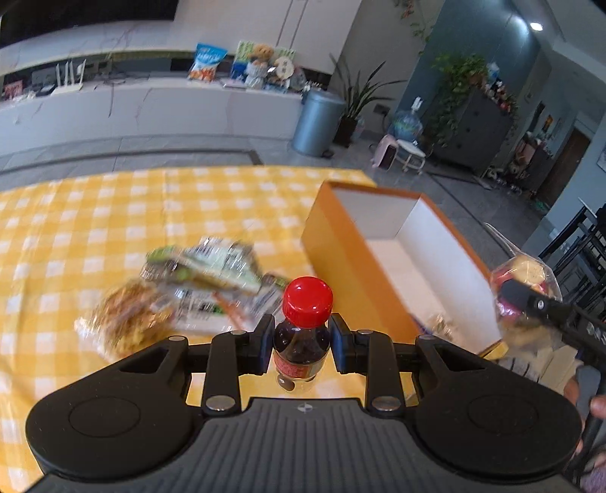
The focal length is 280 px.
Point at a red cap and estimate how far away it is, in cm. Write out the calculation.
Position in the image: (308, 302)
Opposite edges: (282, 300), (332, 304)
Apparent size = √((332 - 282)² + (304 - 300)²) = 50 px
Actual size ≈ 2.1 cm
Distance from the camera = focal length · actual size / apparent size = 280 · 2.1 / 50 = 11.8 cm
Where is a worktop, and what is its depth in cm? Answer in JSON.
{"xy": [76, 212], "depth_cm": 34.3}
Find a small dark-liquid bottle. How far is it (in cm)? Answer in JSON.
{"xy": [302, 334], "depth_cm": 11.7}
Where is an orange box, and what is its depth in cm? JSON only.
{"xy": [343, 266], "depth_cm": 33.4}
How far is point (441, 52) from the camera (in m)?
1.94
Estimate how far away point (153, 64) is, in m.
1.30
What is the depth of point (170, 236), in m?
0.38
